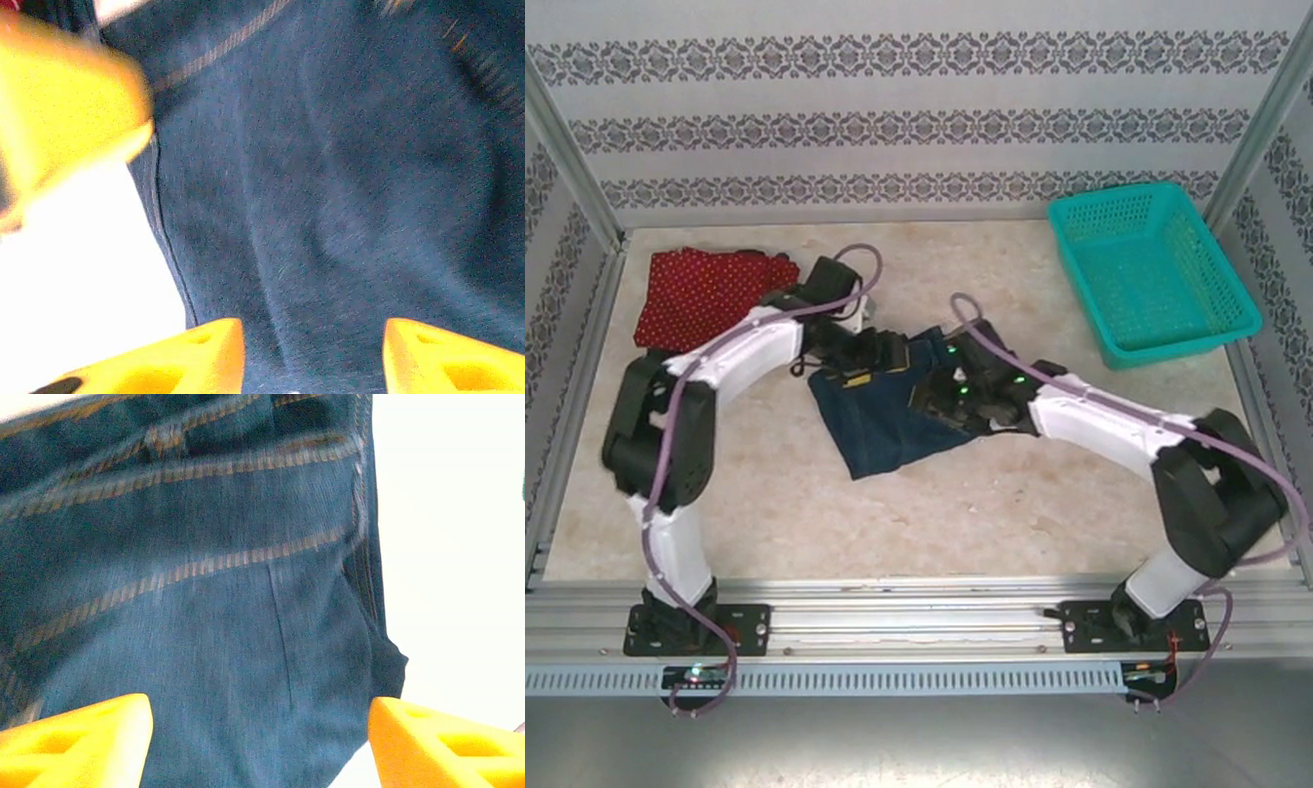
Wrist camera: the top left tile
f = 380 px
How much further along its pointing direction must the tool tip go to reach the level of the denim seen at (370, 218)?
6.2 cm
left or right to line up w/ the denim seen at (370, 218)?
right
